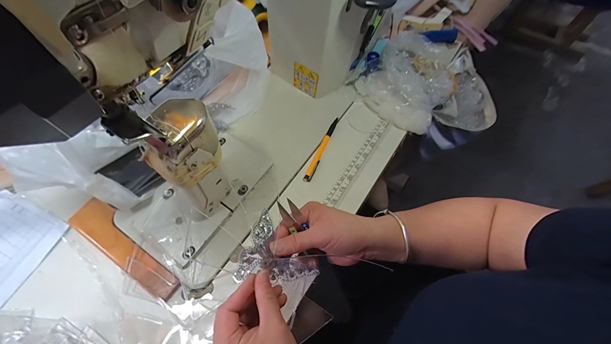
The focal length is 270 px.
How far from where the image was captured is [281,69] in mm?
502

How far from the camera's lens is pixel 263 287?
268 millimetres

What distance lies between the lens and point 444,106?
0.498m

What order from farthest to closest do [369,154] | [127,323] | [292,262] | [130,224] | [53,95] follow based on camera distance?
[369,154], [130,224], [127,323], [292,262], [53,95]

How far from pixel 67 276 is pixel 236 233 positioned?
23.9 cm

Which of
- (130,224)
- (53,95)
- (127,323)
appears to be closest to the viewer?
(53,95)

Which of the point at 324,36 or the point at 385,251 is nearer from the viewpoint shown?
the point at 385,251

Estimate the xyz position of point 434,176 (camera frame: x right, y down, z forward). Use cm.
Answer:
(72.9, 2.4, 152.6)

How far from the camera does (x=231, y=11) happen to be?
41.3cm

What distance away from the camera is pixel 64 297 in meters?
0.366

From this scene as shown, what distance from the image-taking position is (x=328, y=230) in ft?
0.948

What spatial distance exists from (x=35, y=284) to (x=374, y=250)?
0.465 metres

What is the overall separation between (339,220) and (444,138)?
1.255 ft

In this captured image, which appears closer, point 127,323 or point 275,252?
point 275,252

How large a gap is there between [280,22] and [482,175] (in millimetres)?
1430

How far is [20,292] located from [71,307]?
84mm

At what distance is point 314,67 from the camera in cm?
44.8

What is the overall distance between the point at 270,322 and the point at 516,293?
0.213m

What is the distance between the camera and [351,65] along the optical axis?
49.7 cm

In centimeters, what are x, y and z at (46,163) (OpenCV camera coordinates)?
(-31.8, -1.0, 33.3)

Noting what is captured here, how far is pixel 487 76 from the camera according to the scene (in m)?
1.523

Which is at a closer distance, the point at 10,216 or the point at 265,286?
the point at 265,286

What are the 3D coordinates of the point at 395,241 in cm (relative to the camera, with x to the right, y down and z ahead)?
(10.1, 7.8, 30.5)
